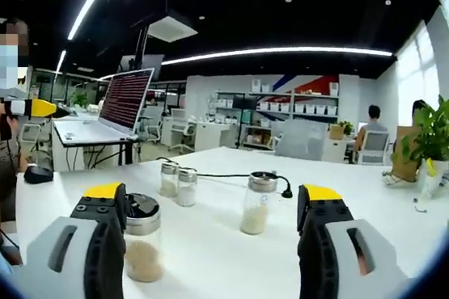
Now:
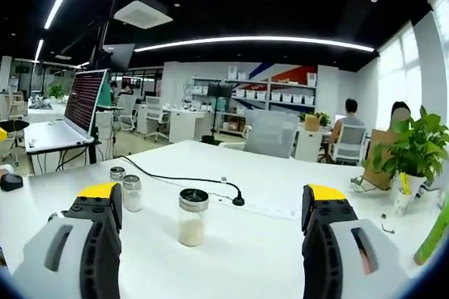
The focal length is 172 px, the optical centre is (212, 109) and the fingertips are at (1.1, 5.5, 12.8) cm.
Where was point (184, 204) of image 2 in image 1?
[256, 183]
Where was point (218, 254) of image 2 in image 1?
[281, 240]
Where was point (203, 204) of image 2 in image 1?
[274, 183]
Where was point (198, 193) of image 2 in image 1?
[267, 174]
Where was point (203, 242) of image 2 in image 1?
[264, 230]
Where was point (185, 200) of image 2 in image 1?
[257, 180]
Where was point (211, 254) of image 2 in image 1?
[273, 242]
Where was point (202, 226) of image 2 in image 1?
[266, 213]
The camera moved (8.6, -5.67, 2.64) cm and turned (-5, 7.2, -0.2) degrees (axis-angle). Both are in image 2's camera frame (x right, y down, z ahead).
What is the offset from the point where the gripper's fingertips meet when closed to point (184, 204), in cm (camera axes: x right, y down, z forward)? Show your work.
In image 1: (256, 183)
Lens distortion: too large to triangulate
Depth ≈ 25.6 cm
Right of the camera ≈ -4.7 cm
Down from the camera ≈ 16.0 cm
Offset = (right, down, depth) - fingertips = (-4.7, 16.0, 25.6) - (1.1, 5.5, 12.8) = (-5.8, 10.5, 12.8) cm
If I closed now, would that point be between the fingertips? no
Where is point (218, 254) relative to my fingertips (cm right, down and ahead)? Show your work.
In image 1: (281, 240)
Lens distortion: too large to triangulate
Depth ≈ 24.1 cm
Right of the camera ≈ 1.1 cm
Down from the camera ≈ 28.1 cm
Offset = (right, down, depth) - fingertips = (1.1, 28.1, 24.1) - (1.1, 5.5, 12.8) = (0.0, 22.6, 11.3) cm
If I closed now, would that point be between the fingertips? no
